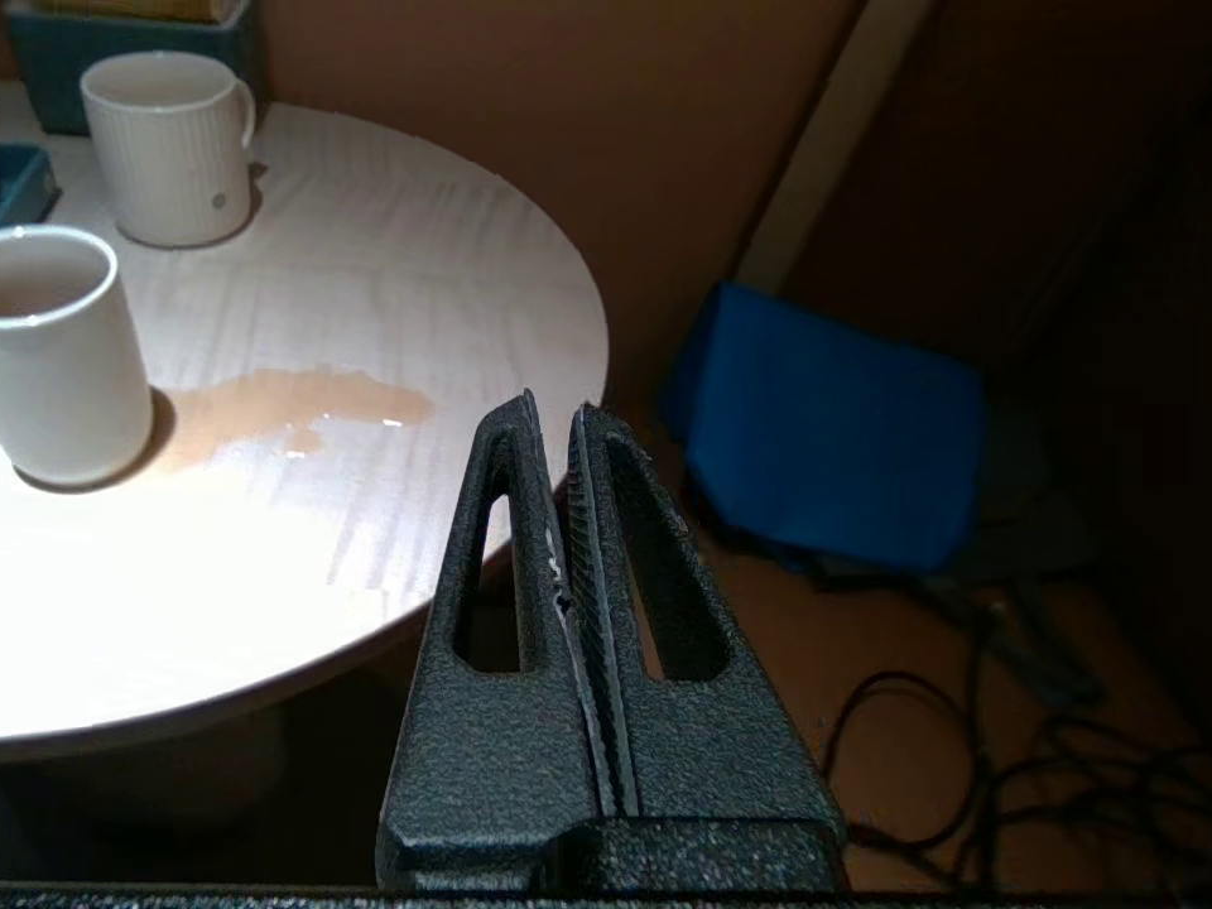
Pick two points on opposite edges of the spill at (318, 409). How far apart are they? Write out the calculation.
Actual size ~ 13.5 cm
Opposite edges: (174, 424), (429, 399)
Apparent size = sqrt((429 - 174)**2 + (424 - 399)**2) = 256 px
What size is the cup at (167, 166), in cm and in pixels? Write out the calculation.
Actual size ~ 12.8 cm
Opposite edges: (167, 52), (167, 245)
Apparent size = 245 - 52 = 193 px
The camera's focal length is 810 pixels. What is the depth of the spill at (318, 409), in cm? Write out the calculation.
Depth = focal length * actual size / apparent size = 810 * 13.5 / 256 = 42.7 cm
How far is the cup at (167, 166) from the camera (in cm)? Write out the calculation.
Depth = focal length * actual size / apparent size = 810 * 12.8 / 193 = 53.7 cm
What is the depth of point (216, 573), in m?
0.354
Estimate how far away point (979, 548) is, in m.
0.756
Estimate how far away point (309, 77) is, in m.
0.718
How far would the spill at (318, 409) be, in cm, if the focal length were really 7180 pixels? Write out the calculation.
Depth = focal length * actual size / apparent size = 7180 * 13.5 / 256 = 378.6 cm
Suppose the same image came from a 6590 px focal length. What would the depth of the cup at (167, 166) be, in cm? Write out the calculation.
Depth = focal length * actual size / apparent size = 6590 * 12.8 / 193 = 437.1 cm
